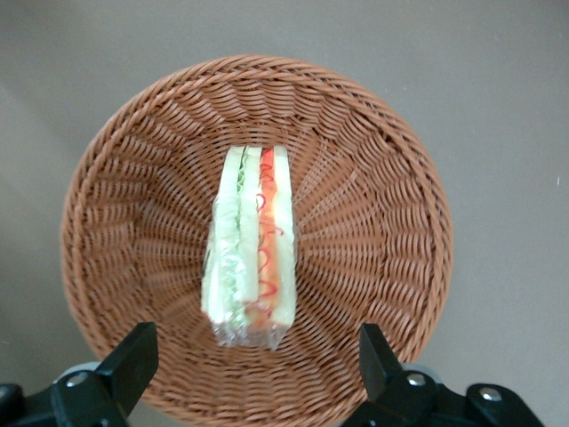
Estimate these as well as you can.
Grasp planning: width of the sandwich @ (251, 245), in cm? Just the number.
5.8
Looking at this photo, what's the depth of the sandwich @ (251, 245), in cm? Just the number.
21.5
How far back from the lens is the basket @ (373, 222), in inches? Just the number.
11.8
